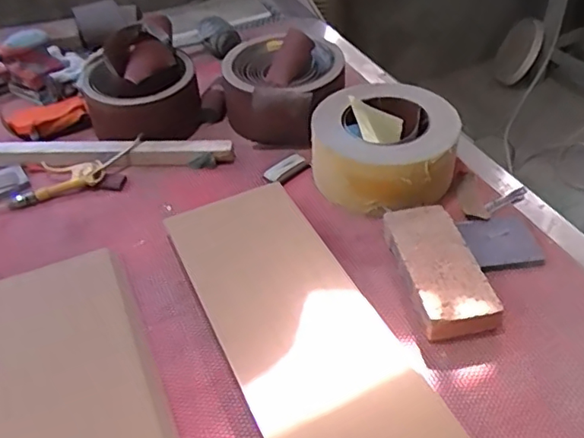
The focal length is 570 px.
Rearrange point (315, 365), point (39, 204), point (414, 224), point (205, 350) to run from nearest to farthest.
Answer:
point (315, 365), point (205, 350), point (414, 224), point (39, 204)

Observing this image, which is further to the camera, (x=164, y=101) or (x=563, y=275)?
(x=164, y=101)

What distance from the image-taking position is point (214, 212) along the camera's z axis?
2.995 feet

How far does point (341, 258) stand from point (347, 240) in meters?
0.038

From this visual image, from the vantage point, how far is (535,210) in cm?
95.2

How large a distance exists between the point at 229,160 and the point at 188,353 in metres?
0.402

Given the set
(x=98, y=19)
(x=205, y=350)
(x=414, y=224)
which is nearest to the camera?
(x=205, y=350)

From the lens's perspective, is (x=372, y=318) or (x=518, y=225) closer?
(x=372, y=318)

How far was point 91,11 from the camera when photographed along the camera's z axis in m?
1.223

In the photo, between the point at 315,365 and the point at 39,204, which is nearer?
the point at 315,365

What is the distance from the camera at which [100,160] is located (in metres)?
1.020

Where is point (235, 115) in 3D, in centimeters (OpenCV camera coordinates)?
(-11.2, -20.4, 112.4)

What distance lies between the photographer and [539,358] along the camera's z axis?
0.756m

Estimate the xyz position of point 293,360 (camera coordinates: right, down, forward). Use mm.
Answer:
(2, 180, 725)

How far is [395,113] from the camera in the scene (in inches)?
40.63

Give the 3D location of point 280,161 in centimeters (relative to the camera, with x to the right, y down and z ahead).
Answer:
(-2.0, -10.6, 105.2)

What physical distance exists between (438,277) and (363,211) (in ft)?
0.661

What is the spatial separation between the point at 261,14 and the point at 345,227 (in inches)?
32.05

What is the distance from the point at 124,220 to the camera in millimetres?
975

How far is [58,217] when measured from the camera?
38.86 inches

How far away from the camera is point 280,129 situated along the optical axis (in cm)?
108.9

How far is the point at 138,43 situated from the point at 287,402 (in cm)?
70.7

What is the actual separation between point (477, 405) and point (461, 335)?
0.309 ft
